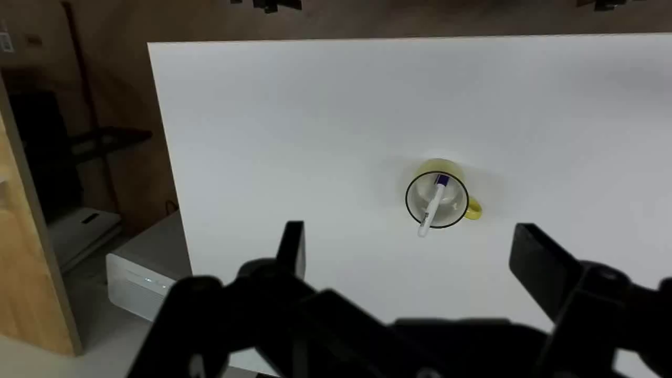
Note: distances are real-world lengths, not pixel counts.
1. Measure pixel (102, 184) to pixel (145, 80), straight line. Answer in a sentence.
Going straight from pixel (102, 184) to pixel (145, 80) covers 0.69 m.
2. what is the distance from camera to pixel (102, 184) minus the distance to pixel (145, 80)
Answer in a sentence.
Subtracting the depth of pixel (145, 80) from that of pixel (102, 184) gives 0.31 m.
3. How far off is pixel (114, 23) from whoever took this picture? Answer in a sentence.
Along the camera's viewing axis, pixel (114, 23) is 1.72 m out.
4. Pixel (450, 223) further away than pixel (3, 333)? Answer yes or no.
no
5. Is the gap between the camera and pixel (468, 48) smaller than 0.3 m? Answer yes or no.
no
6. Give me the range from the camera to pixel (195, 107). Answer in a sentence.
The depth of pixel (195, 107) is 0.75 m.
